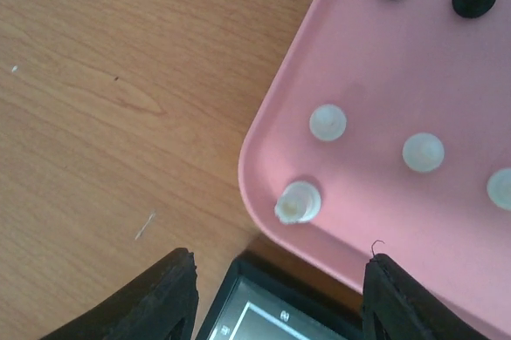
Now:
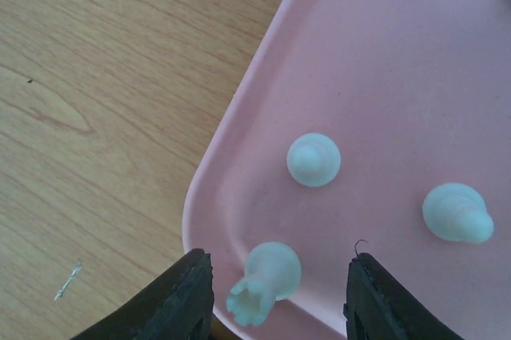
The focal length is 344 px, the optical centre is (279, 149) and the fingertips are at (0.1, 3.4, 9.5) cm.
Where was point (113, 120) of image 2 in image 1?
[181, 104]
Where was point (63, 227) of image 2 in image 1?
[142, 184]
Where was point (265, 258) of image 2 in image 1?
[295, 192]
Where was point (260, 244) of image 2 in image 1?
[292, 183]
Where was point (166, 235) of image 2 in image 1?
[221, 185]
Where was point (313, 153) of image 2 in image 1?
[327, 117]
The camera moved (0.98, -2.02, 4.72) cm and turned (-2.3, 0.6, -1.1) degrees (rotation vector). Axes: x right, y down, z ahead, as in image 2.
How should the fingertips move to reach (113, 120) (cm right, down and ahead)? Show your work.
Match in image 1: (181, 104)
Lens distortion: small
With the camera's turn undone = (181, 104) rotated by (2.3, -0.6, 1.1) degrees = (177, 88)
Parallax in x = 177 - 113 = 64 px
Pixels from centre = 177 - 279 = -102 px
Depth = (focal length * move right - pixels from centre * move ahead) / parallax = (344 * 0.98 - (-102) * 4.72) / 64 = (337.12 - (-481.44)) / 64 = 818.56 / 64 = 12.8 cm
Right of the camera = (x - centre x) * depth / focal length = (113 - 279) * 12.8 / 344 = -6.2 cm
Down from the camera = (y - centre y) * depth / focal length = (120 - 149) * 12.8 / 344 = -1.1 cm
Offset = (right, down, depth) - fingertips = (-6.2, -1.1, 12.8) - (0.1, 3.4, 9.5) = (-6.3, -4.5, 3.3) cm
Would the fingertips close on that exact spot? no
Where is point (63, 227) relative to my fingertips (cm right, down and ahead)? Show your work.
Match in image 1: (142, 184)
Lens distortion: small
With the camera's turn undone = (142, 184) rotated by (2.3, -0.6, 1.1) degrees = (138, 168)
Parallax in x = 138 - 63 = 75 px
Pixels from centre = 138 - 279 = -141 px
Depth = (focal length * move right - pixels from centre * move ahead) / parallax = (344 * 0.98 - (-141) * 4.72) / 75 = (337.12 - (-665.52)) / 75 = 1002.64 / 75 = 13.4 cm
Right of the camera ≈ -8.6 cm
Down from the camera ≈ 3.1 cm
Offset = (right, down, depth) - fingertips = (-8.6, 3.1, 13.4) - (0.1, 3.4, 9.5) = (-8.7, -0.3, 3.9) cm
Would the fingertips close on that exact spot? no
